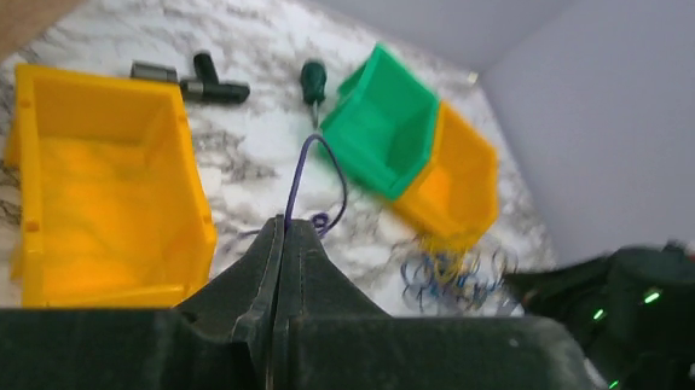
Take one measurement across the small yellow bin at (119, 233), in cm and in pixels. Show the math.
True size ≈ 11.6 cm
Opposite edges: (21, 185), (200, 185)
Apparent size = 200 - 21 = 179 px
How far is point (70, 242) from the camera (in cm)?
35.4
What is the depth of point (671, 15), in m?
0.744
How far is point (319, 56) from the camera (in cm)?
67.9
